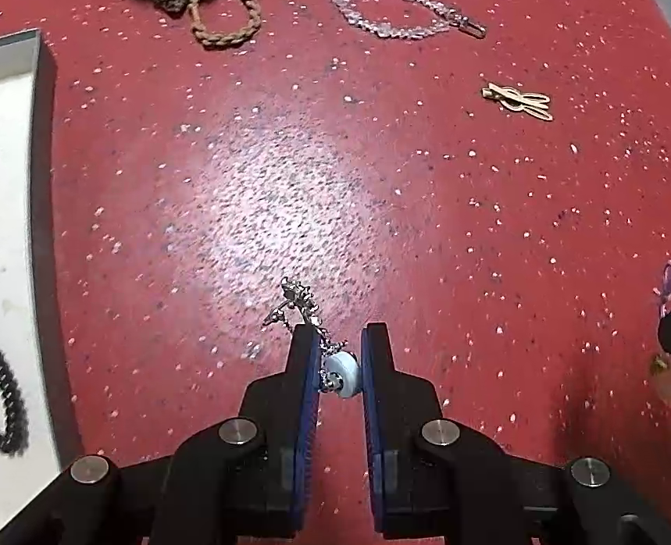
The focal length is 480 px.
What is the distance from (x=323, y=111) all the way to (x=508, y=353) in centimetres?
18.3

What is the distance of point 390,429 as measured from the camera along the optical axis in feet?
0.29

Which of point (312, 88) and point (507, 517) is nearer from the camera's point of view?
point (507, 517)

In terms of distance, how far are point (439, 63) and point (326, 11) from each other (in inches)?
3.48

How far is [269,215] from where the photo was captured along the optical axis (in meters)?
0.26

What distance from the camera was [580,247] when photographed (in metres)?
0.29

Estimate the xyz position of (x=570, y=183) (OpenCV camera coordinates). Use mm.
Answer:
(163, -58, 302)

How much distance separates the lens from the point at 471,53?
314 mm

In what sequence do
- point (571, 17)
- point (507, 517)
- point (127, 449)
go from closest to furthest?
point (507, 517)
point (127, 449)
point (571, 17)

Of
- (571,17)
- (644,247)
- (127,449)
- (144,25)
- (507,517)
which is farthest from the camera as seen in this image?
(571,17)

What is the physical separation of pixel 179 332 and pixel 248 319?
37mm

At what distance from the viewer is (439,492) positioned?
0.243 feet

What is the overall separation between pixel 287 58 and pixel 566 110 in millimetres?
208

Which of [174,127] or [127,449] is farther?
[174,127]

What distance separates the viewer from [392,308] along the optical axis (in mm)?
262

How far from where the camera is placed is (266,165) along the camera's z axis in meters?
0.27

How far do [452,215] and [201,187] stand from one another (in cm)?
14.7

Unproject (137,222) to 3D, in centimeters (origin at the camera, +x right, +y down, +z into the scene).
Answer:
(-11.0, -2.6, 25.1)

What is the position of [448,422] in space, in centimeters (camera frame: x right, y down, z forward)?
(2.0, 2.8, 8.4)

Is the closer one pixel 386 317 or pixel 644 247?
pixel 386 317

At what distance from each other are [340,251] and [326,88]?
106mm

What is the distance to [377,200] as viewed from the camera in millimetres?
275

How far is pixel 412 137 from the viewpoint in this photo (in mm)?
289
